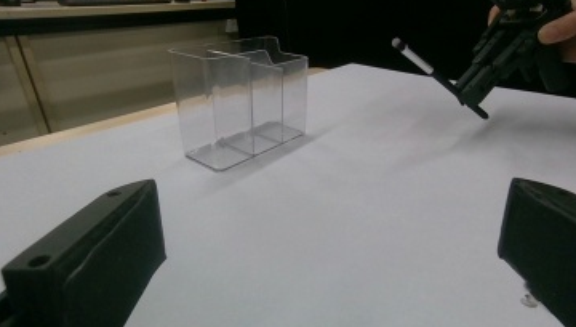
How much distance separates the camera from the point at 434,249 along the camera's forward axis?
227mm

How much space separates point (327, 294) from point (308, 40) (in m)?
1.58

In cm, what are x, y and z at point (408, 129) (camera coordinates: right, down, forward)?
(14.5, -4.1, 41.3)

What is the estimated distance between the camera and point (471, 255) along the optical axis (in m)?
0.22

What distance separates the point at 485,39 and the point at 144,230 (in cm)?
41.3

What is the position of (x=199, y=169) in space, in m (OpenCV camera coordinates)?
(-0.082, 0.005, 0.322)

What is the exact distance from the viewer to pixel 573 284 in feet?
0.20

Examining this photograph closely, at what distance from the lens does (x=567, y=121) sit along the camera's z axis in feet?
1.44

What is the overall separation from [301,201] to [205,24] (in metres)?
1.67

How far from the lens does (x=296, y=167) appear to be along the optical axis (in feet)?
1.07

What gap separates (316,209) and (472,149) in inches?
8.12

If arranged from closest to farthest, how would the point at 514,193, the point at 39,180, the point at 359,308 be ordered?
1. the point at 514,193
2. the point at 359,308
3. the point at 39,180

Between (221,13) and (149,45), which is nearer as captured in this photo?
(221,13)

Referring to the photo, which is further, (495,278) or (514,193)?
(495,278)

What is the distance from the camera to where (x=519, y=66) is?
33.7 centimetres

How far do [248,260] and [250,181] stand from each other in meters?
0.10

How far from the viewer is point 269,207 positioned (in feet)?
0.88

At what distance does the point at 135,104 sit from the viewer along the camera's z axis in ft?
5.20

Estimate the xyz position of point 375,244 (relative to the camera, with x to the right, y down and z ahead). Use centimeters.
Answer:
(5.9, 5.4, 23.2)

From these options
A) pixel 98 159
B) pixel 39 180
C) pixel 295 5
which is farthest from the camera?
pixel 295 5

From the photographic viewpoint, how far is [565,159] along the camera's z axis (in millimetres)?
345

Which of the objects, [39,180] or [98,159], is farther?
[98,159]

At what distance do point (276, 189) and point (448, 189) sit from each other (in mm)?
148
